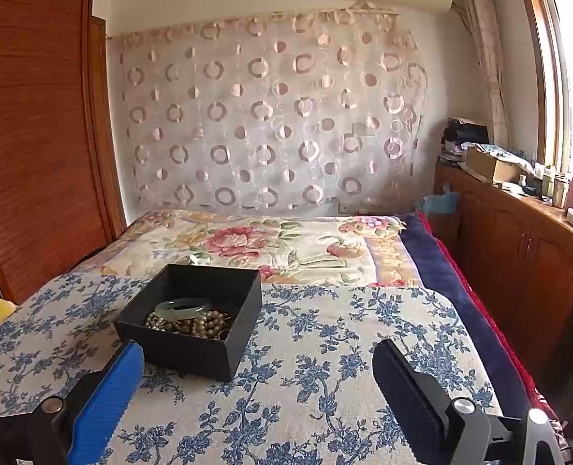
Say whether the surface at column 151, row 205 sits closer to the lens than the surface at column 44, row 75 does. -> No.
Which is further into the scene, the surface at column 394, row 167 or the surface at column 367, row 275? -> I think the surface at column 394, row 167.
Estimate the distance from the camera to the surface at column 185, row 159. Report lengths in metres. -> About 2.12 m.
